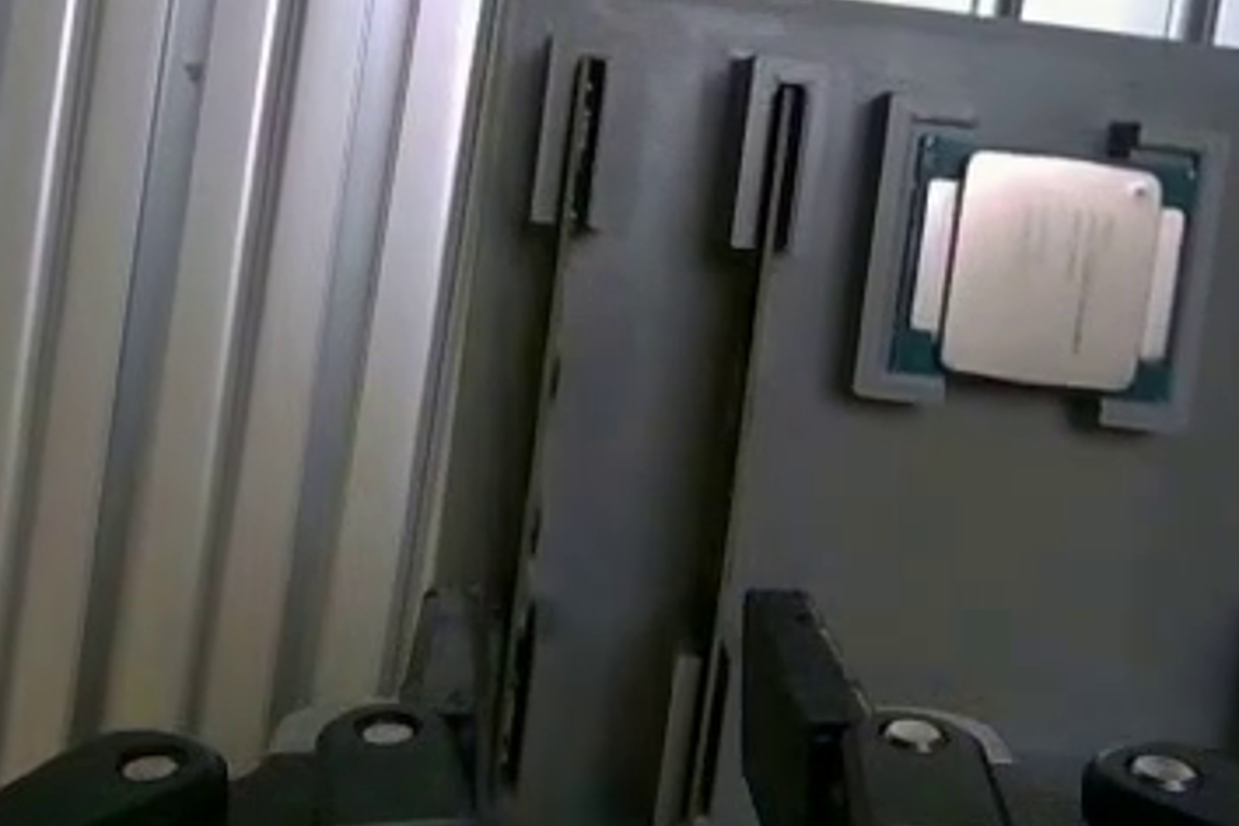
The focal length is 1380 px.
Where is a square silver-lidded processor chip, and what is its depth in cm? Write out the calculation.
Pixel: (1055, 243)
Endpoints: (1039, 381), (1066, 159)
Size in pixels = sqrt((1066 - 1039)**2 + (381 - 159)**2) = 224 px
Real size ~ 4.2 cm
Depth = focal length * real size / size in pixels = 1380 * 4.2 / 224 = 25.9 cm
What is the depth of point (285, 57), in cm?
27.8
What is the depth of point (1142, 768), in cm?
10.1
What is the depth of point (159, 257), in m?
0.280
